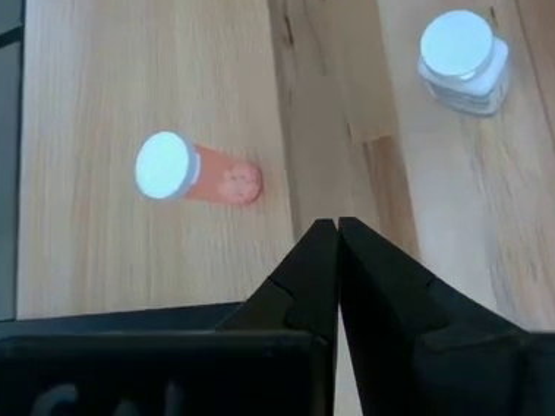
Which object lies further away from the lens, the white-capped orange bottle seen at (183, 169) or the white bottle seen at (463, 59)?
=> The white bottle, by depth.
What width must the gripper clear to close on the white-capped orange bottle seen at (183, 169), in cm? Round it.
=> Around 2 cm, I'd say.
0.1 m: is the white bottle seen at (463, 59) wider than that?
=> No
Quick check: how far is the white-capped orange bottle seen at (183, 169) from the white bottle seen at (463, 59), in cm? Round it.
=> They're about 17 cm apart.
